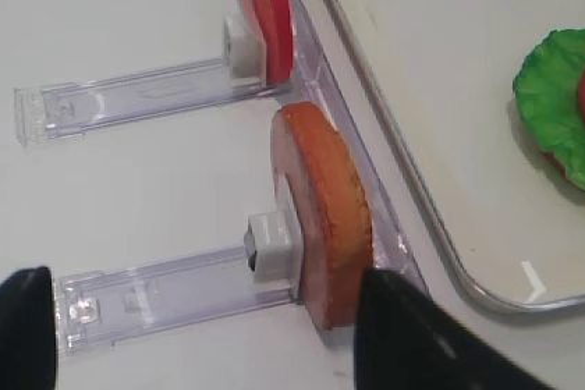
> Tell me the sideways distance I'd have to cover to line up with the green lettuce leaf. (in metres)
right 0.190
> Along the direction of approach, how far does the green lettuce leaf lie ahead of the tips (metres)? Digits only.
0.253
